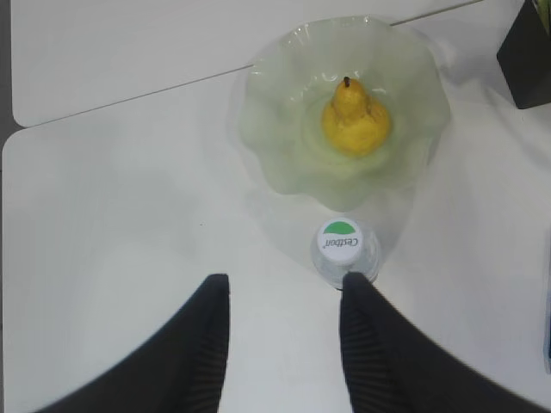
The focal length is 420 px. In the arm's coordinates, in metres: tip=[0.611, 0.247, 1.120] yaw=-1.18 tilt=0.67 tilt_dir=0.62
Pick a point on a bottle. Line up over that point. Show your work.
Bottle: pixel (345, 247)
Going straight down, the gripper lands at: (336, 314)
Gap right in the picture: about 0.015 m
Gap up in the picture: about 0.042 m
Picture right, in the arm's axes = (cos(yaw), sin(yaw)) = (cos(-1.18), sin(-1.18)) = (0.381, -0.925)
Picture up, in the arm's axes = (-sin(yaw), cos(yaw)) = (0.925, 0.381)
Move = gap right * picture right + gap up * picture up = 0.015 * (0.381, -0.925) + 0.042 * (0.925, 0.381) = (0.045, 0.002) m
New position = tip + move = (0.611, 0.247) + (0.045, 0.002) = (0.656, 0.249) m
Distance to move = sqrt(0.045^2 + 0.002^2) = 0.045 m
Lined up before moving (within 0.02 m)? 0.045 >= 0.02, so no
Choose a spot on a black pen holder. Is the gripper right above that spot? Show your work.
Black pen holder: pixel (525, 52)
Going straight down, the gripper lands at: (336, 314)
Gap right in the picture: about 0.193 m
Gap up in the picture: about 0.250 m
Picture right, in the arm's axes = (cos(yaw), sin(yaw)) = (cos(-1.18), sin(-1.18)) = (0.381, -0.925)
Picture up, in the arm's axes = (-sin(yaw), cos(yaw)) = (0.925, 0.381)
Move = gap right * picture right + gap up * picture up = 0.193 * (0.381, -0.925) + 0.250 * (0.925, 0.381) = (0.305, -0.083) m
New position = tip + move = (0.611, 0.247) + (0.305, -0.083) = (0.916, 0.164) m
Distance to move = sqrt(0.305^2 + (-0.083)^2) = 0.316 m
Lined up (within 0.02 m)? 0.316 >= 0.02, so no
